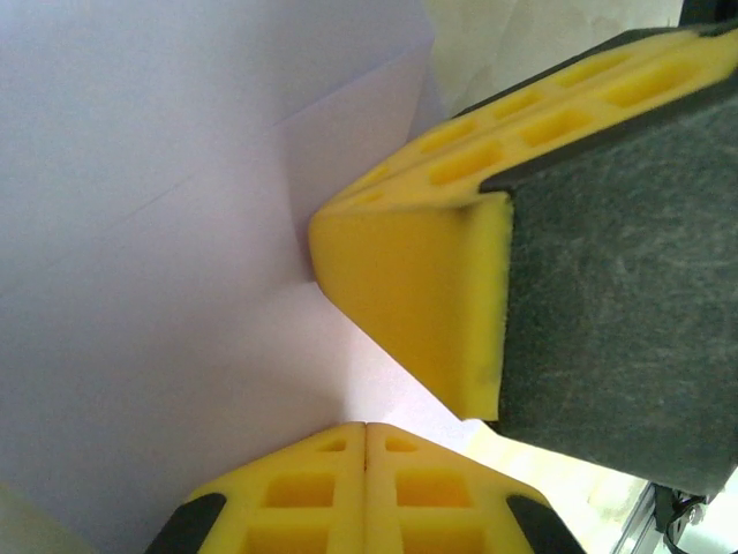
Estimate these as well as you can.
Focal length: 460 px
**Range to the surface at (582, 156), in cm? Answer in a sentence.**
Looking through the camera, the surface at (582, 156) is about 4.5 centimeters away.

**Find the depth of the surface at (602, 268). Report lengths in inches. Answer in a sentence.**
The surface at (602, 268) is at a depth of 2.0 inches.

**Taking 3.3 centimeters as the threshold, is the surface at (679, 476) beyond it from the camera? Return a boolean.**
true

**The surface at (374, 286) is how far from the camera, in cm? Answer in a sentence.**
The z-distance from the camera to the surface at (374, 286) is 6.9 centimeters.

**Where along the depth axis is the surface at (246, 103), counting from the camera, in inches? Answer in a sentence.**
From the lens, the surface at (246, 103) is about 2.8 inches away.

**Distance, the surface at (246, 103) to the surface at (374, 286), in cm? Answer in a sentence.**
As the crow flies, the surface at (246, 103) to the surface at (374, 286) is 3.5 centimeters.

